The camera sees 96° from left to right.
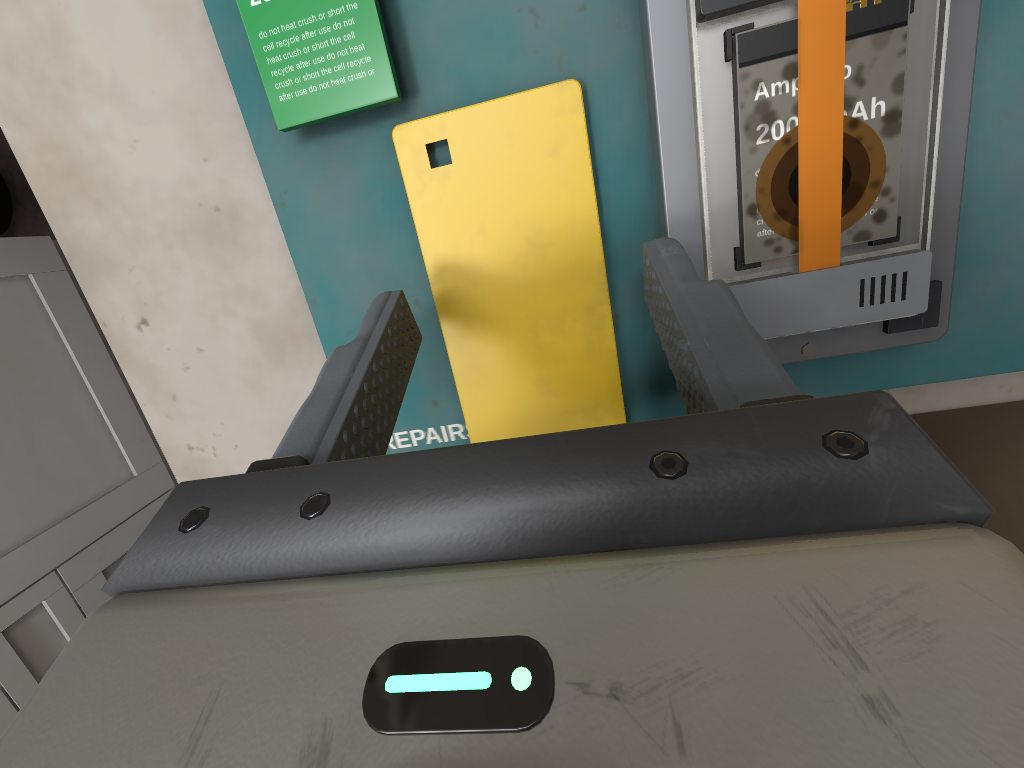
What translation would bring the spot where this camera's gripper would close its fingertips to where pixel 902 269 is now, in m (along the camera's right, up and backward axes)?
(0.117, 0.006, 0.008)

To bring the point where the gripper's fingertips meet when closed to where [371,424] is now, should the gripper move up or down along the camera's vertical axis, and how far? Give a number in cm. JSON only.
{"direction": "down", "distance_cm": 4.0}

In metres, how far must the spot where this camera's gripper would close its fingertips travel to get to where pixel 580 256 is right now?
0.031

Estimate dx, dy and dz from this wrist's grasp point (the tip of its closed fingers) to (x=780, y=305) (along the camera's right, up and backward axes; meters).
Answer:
(0.084, -0.004, 0.000)

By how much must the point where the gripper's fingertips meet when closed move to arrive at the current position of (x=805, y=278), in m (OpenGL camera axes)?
(0.090, 0.004, 0.004)

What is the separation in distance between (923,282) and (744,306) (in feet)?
0.173

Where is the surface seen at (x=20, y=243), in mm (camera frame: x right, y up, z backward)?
(-952, 272, -887)

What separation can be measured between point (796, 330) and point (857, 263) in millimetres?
26

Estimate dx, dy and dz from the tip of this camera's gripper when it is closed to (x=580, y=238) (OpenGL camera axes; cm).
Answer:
(2.1, 2.2, -1.4)

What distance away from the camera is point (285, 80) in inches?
5.94

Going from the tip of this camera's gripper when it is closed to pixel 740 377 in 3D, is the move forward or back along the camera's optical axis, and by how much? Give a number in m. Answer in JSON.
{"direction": "back", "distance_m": 0.065}

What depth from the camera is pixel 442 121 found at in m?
0.156

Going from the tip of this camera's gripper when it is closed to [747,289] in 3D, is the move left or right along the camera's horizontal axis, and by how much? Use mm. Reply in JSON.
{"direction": "right", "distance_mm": 73}

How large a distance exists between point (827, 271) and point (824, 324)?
0.056ft

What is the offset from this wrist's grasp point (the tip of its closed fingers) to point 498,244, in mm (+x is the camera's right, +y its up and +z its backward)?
(-9, 21, -18)

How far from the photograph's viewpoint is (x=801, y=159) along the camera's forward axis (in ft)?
0.446

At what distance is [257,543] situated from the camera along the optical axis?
0.064 metres

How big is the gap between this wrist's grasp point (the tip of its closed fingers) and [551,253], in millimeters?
27

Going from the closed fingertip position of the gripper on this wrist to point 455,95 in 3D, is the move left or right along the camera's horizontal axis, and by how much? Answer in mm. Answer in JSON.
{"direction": "left", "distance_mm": 23}

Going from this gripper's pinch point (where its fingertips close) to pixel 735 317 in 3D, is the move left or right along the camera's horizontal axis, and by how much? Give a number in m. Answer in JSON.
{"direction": "right", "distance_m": 0.045}
